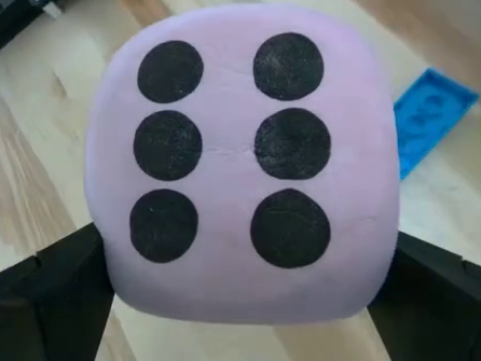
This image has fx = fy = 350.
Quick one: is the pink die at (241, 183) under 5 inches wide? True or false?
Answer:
True
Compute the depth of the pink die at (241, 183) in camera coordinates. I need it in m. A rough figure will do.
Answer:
Roughly 0.08 meters
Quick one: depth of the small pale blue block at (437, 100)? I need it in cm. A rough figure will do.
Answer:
Roughly 20 centimeters
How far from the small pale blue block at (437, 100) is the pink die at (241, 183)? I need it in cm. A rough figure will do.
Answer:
Roughly 18 centimeters
